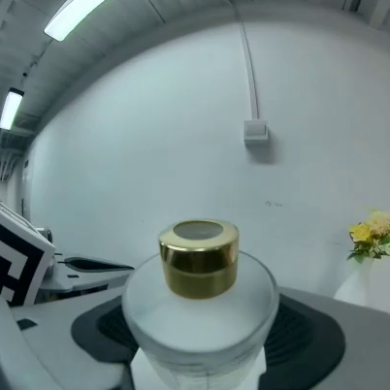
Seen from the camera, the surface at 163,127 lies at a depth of 67.1 cm.
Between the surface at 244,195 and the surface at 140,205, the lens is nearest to the surface at 244,195.
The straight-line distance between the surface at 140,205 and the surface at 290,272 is 70.6 cm.
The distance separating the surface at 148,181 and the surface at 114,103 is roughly 66.4 cm.
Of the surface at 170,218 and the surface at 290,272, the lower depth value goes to the surface at 290,272.
